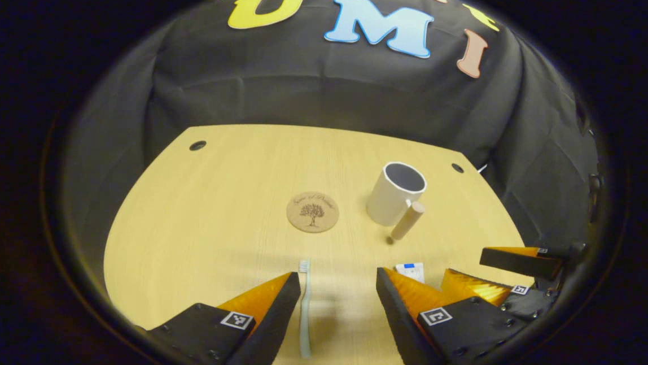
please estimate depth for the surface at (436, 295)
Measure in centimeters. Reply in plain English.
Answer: The estimated depth of the surface at (436, 295) from the camera is 7.4 cm.
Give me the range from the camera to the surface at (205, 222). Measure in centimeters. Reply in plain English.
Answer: The camera sees the surface at (205, 222) at a depth of 26.8 cm.
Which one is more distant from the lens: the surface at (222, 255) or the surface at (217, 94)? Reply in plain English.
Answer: In terms of distance to the camera, between the surface at (222, 255) and the surface at (217, 94) the larger belongs to the surface at (217, 94).
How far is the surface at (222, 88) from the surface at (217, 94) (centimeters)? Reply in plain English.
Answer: distance from the surface at (222, 88) to the surface at (217, 94) is roughly 3.7 cm
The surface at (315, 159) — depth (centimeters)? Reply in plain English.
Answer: From where the picture was taken, the surface at (315, 159) is about 45.9 cm away.
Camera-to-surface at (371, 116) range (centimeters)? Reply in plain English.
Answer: Along the camera's viewing axis, the surface at (371, 116) is 67.7 cm out.
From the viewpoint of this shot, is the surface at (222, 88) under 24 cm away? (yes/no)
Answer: no
